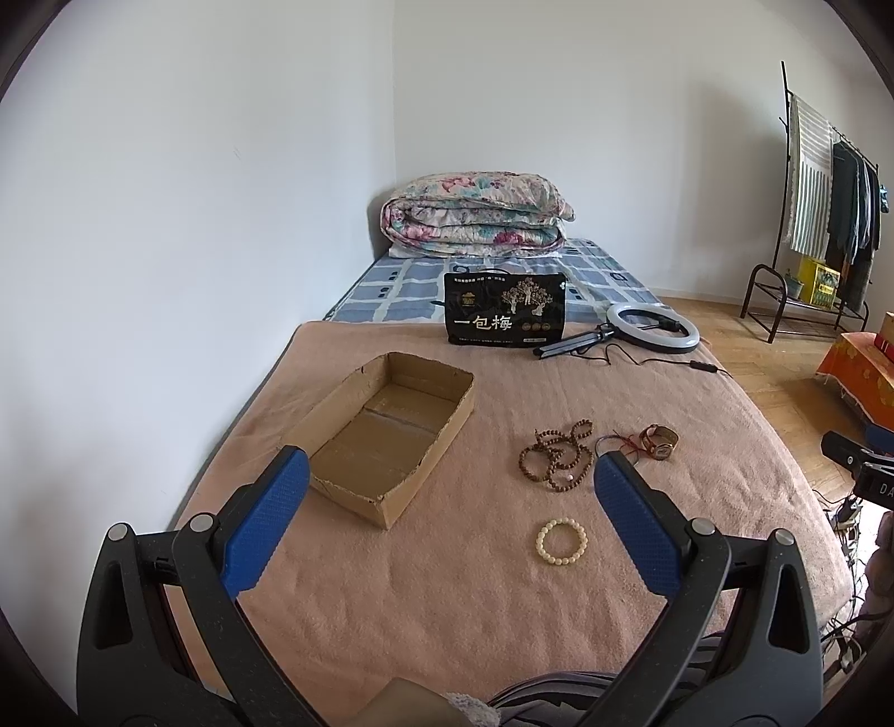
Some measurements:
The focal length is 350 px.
Would the watch get closer to the centre if the camera's view shifted left?
=> No
If the watch slid sideways at a constant speed, which way, right or left, would get it out of the photo later?
=> Left
